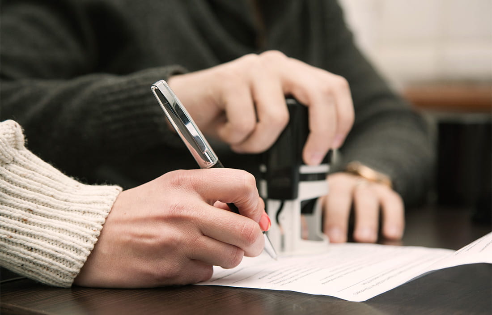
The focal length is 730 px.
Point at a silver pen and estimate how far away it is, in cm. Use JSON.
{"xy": [193, 138], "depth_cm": 40.1}
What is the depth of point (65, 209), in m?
0.408
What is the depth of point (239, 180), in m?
0.400
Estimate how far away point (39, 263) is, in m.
0.400
